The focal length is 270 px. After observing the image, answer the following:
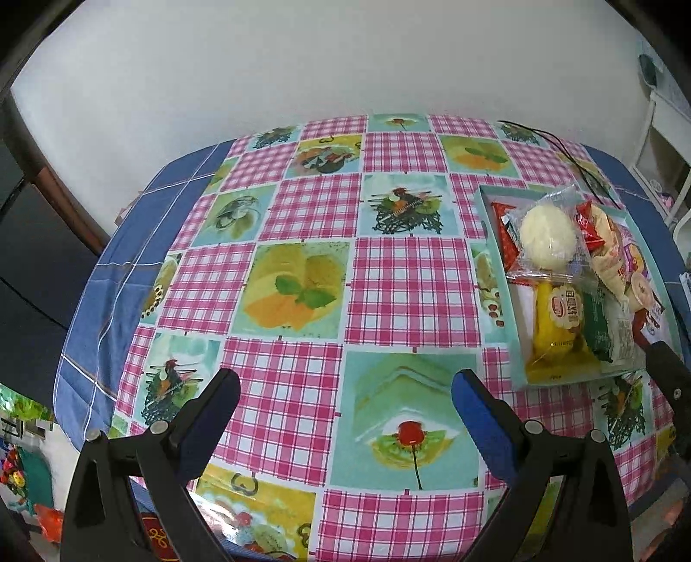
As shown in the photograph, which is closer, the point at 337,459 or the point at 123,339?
the point at 337,459

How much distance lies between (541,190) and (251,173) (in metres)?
0.471

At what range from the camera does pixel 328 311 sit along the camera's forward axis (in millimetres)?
252

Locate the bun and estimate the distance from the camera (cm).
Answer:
[547,237], 16.3 cm

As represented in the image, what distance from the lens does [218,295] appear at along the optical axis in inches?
11.27

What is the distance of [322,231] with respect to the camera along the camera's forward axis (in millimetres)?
307

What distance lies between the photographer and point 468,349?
0.211 metres

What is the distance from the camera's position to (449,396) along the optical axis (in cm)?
19.4

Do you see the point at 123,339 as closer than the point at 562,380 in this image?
No

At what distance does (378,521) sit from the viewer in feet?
0.476

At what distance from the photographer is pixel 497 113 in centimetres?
38.3

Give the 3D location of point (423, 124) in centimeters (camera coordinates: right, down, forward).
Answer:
(14.7, -32.0, 40.2)

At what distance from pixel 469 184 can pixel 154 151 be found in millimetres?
825

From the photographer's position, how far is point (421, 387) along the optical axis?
20.2 cm

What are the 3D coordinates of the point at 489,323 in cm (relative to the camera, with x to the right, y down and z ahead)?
(13.5, 2.4, 21.9)

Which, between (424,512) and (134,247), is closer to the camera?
(424,512)

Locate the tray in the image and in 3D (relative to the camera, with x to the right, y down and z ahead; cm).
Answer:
(486,225), at (15.3, -7.7, 24.9)

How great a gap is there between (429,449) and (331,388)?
0.095 m

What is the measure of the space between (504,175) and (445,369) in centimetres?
30.5
